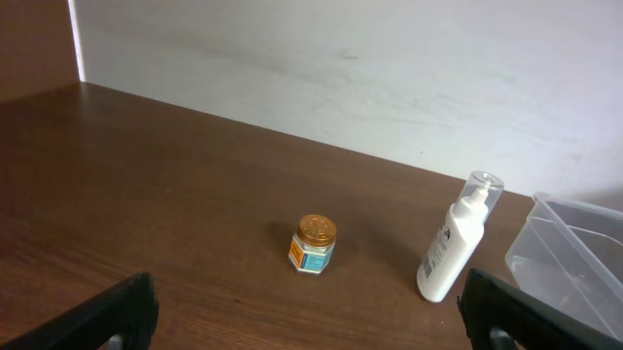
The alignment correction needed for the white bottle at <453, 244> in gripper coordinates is 129 millimeters right and 111 millimeters down.
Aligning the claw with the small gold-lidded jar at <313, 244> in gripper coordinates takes 1 millimeter right and 120 millimeters down.
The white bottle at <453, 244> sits 234 millimeters from the gripper's fingertips.
